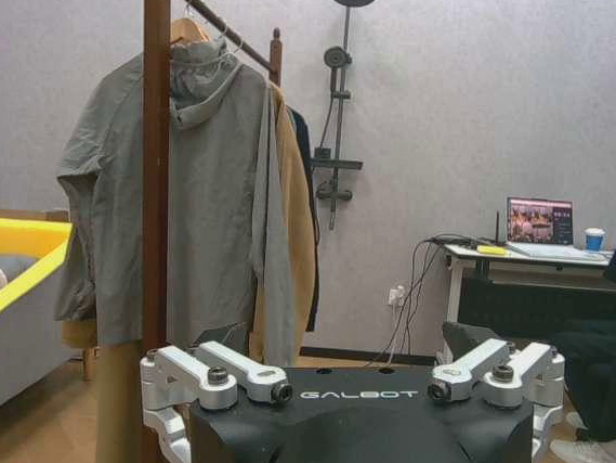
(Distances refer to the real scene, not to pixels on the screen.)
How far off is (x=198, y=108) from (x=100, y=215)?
1.116ft

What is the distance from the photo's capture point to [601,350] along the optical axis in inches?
63.06

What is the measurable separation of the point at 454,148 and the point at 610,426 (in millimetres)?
1456

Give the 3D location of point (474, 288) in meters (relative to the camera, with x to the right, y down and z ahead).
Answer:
(0.867, 0.299, 2.186)

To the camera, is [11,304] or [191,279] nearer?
[191,279]

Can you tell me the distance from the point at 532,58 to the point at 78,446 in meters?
2.747

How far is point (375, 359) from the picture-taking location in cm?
244.8

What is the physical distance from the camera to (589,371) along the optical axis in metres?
1.602

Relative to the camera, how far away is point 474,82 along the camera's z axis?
7.462 ft

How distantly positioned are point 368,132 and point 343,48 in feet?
1.515

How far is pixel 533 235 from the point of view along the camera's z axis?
6.948 feet

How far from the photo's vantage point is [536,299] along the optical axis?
85.31 inches

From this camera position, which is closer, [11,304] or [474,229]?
[11,304]

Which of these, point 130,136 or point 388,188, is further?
point 388,188

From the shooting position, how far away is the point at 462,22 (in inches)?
88.44

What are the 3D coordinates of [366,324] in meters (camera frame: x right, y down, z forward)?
(0.340, 0.539, 2.460)

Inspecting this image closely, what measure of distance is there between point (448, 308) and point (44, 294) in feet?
6.014

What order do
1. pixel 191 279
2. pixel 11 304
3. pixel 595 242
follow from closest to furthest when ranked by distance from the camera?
pixel 191 279 < pixel 11 304 < pixel 595 242

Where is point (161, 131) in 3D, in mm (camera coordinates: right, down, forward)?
(-297, -203, 881)

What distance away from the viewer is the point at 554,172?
229.1 centimetres

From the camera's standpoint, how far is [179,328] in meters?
0.966

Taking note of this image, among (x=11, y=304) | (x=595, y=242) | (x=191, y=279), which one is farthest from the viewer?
(x=595, y=242)

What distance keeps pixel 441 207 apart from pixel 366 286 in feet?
2.004
